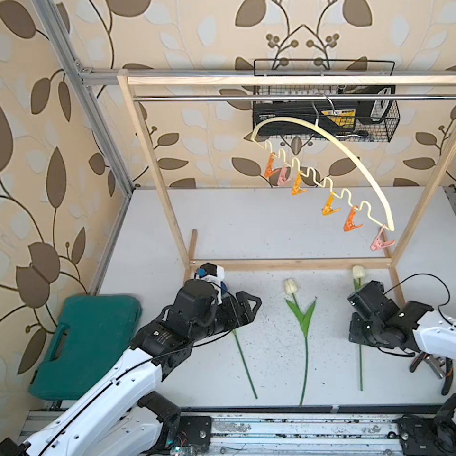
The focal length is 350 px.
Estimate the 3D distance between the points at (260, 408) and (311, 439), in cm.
13.1
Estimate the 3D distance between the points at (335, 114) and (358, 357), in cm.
59.0
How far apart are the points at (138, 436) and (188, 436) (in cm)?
19.3
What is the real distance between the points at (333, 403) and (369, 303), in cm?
28.5
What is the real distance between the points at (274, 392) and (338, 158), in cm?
74.1
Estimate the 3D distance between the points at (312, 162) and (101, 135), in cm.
66.9
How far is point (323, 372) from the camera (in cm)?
84.2
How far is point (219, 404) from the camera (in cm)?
80.7
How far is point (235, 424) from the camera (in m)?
0.772
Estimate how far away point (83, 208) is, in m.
1.009
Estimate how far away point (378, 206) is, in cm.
61.3
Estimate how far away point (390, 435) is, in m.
0.759
